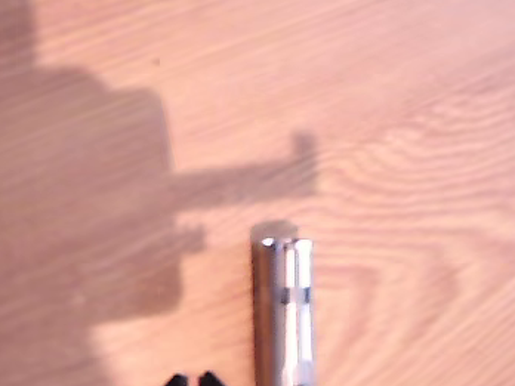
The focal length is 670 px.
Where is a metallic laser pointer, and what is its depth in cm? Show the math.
Pixel: (286, 376)
Edges: (256, 353), (314, 351)
Size in pixels = √((314 - 256)² + (353 - 351)²) = 58 px
Real size ≈ 1.9 cm
Depth = focal length · real size / size in pixels = 670 · 1.9 / 58 = 21.9 cm
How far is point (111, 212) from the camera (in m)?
0.207
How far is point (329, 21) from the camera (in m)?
0.220
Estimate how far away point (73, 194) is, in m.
0.204
